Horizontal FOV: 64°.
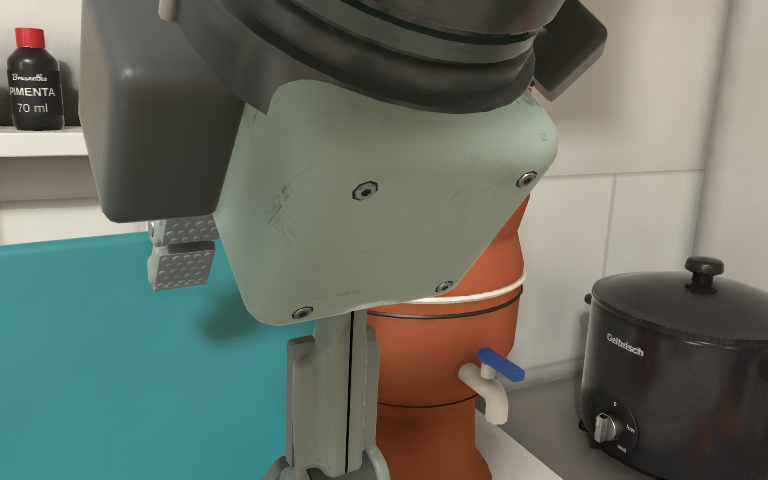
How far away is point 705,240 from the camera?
1.025 m

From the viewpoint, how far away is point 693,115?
977 millimetres

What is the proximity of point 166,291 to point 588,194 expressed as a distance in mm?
742

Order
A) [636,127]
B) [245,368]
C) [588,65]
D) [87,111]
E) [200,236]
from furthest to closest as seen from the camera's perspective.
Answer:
[636,127] > [245,368] > [200,236] > [588,65] > [87,111]

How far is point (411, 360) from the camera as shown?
1.724 feet

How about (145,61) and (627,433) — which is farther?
(627,433)

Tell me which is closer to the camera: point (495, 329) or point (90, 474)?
point (90, 474)

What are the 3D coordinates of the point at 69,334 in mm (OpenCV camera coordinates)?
(-144, 43, 282)

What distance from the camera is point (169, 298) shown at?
306 millimetres

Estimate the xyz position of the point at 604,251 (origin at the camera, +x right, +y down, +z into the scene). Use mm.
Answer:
(343, 18, 957)

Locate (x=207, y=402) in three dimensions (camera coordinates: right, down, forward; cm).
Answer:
(-9.1, 8.4, 31.8)

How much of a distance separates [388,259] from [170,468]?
0.821ft

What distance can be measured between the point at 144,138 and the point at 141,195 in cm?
1.4

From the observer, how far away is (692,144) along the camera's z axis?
0.991 m

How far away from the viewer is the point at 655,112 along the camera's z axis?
3.080 ft

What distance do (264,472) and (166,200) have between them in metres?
0.262

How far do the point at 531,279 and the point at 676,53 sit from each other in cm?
40.9

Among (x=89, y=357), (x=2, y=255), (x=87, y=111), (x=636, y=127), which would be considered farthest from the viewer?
(x=636, y=127)

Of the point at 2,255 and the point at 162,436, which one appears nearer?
the point at 2,255

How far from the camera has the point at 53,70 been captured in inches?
20.95

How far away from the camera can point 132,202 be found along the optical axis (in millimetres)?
112

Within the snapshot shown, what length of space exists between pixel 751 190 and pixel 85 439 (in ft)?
3.220

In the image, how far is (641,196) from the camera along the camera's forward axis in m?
0.966
